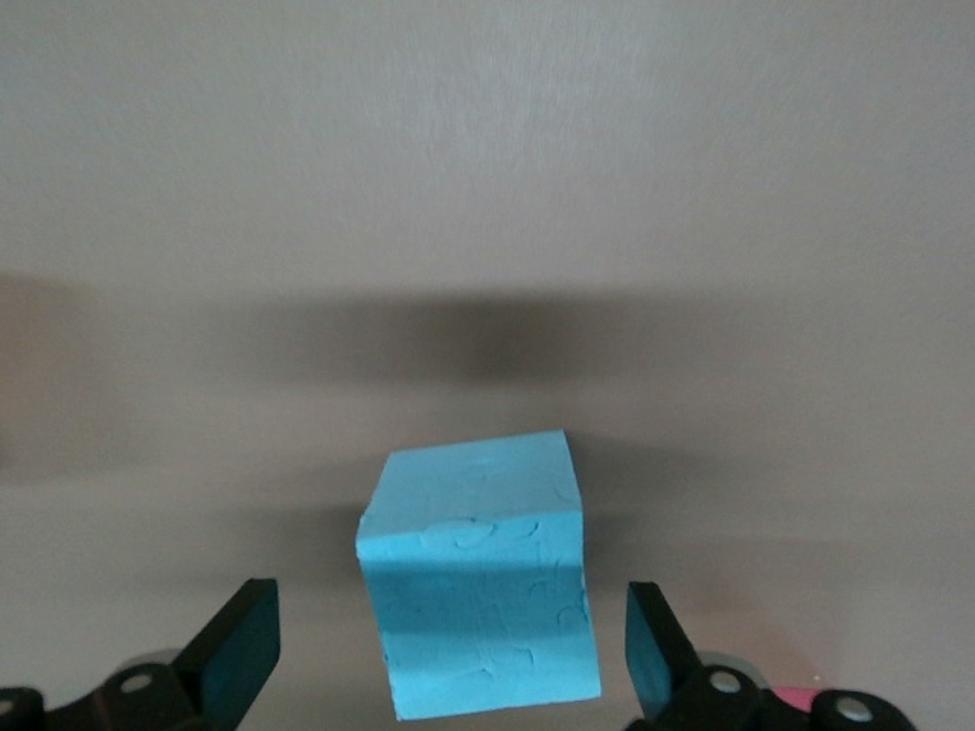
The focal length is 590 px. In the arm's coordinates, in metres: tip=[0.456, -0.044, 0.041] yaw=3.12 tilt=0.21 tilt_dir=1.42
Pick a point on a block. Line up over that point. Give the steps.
Block: pixel (468, 541)
Going straight down, the gripper lands at: (455, 595)
Offset right in the picture ≈ 0.005 m
Offset up in the picture ≈ 0.021 m
Picture right, in the arm's axes = (cos(yaw), sin(yaw)) = (cos(3.12), sin(3.12)) = (-1.000, 0.022)
Picture up, in the arm's axes = (-sin(yaw), cos(yaw)) = (-0.022, -1.000)
Move = offset right × picture right + offset up × picture up = 0.005 × (-1.000, 0.022) + 0.021 × (-0.022, -1.000) = (-0.005, -0.021) m
Goal = tip + move = (0.456, -0.044) + (-0.005, -0.021) = (0.451, -0.065) m
Distance to move = √((-0.005)² + (-0.021)²) = 0.022 m
Lined up before the move (within 0.02 m)? 0.022 ≥ 0.02, so no
